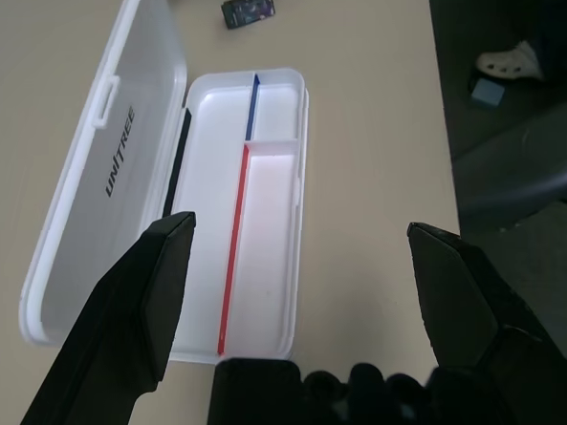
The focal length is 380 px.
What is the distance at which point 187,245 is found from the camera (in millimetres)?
116

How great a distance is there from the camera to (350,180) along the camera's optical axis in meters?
0.238

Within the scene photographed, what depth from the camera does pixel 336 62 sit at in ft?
0.928

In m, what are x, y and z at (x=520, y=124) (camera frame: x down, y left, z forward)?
(-0.091, -0.244, 0.391)

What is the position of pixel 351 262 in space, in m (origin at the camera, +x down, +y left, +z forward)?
(0.028, -0.038, 0.215)

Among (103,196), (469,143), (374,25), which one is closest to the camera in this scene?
(103,196)

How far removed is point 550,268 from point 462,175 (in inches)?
24.66

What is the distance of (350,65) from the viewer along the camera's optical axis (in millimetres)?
279

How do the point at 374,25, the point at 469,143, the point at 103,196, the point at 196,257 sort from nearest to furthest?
the point at 103,196, the point at 196,257, the point at 374,25, the point at 469,143

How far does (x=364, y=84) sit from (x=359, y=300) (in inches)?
6.03

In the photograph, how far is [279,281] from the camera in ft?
0.710

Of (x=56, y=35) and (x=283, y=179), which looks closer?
(x=283, y=179)

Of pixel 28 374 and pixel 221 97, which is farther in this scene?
pixel 221 97

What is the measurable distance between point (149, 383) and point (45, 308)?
78 millimetres

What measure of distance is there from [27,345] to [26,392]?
1.08 inches

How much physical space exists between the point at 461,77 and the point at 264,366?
4.393 ft

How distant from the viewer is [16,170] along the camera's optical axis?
0.293 meters

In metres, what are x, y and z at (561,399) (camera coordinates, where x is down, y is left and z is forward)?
(0.031, -0.046, 0.063)

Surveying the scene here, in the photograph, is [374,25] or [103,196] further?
[374,25]

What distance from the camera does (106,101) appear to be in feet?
0.542

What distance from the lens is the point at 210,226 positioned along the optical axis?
0.238 m

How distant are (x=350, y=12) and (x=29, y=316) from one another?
0.297 metres

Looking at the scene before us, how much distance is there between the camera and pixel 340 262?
0.217 metres
